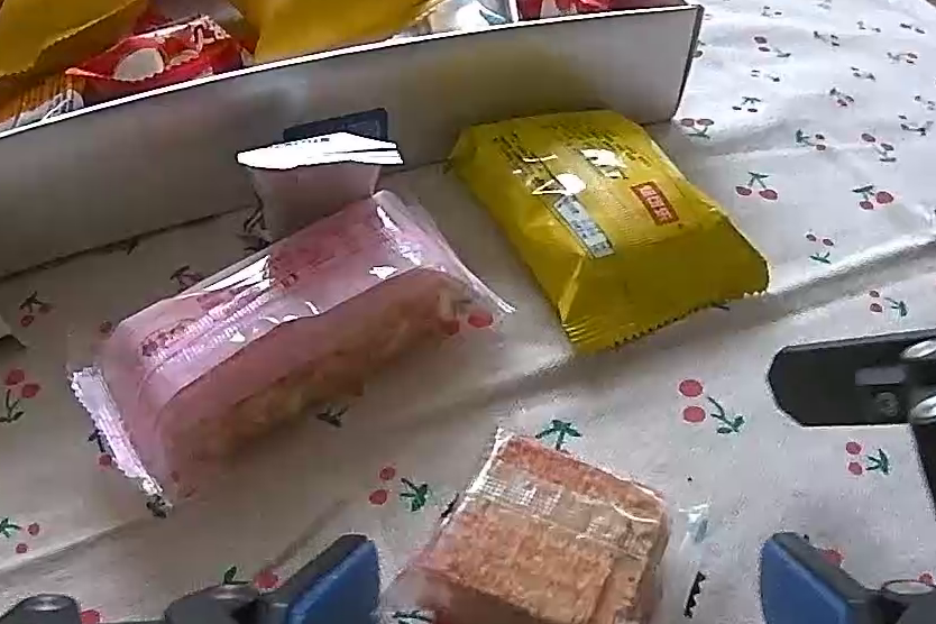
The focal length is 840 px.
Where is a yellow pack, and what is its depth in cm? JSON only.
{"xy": [616, 237], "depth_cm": 21.1}
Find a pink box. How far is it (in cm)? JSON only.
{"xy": [148, 161], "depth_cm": 20.8}
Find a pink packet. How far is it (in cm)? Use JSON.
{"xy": [280, 333], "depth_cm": 17.1}
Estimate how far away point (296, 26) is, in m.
0.255
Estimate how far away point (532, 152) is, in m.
0.233
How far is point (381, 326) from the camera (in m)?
0.186
